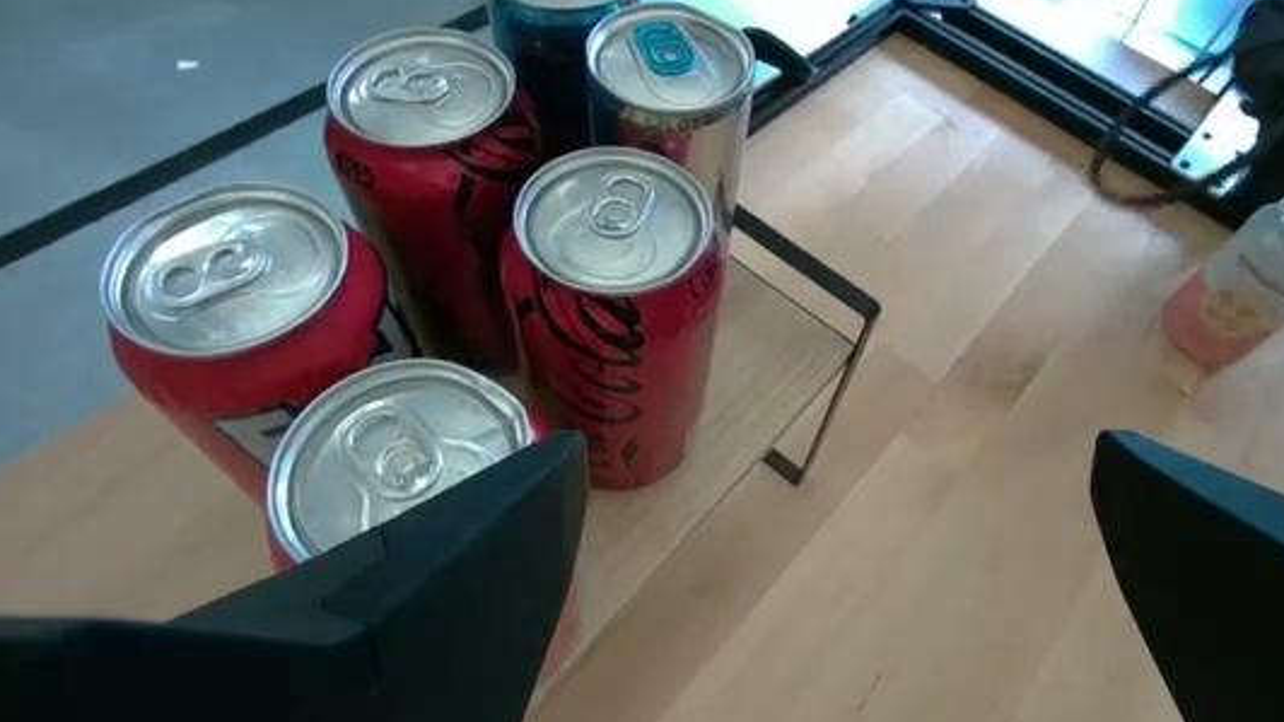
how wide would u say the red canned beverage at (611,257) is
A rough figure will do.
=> 6 centimeters
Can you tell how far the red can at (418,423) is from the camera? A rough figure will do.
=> 18 centimeters
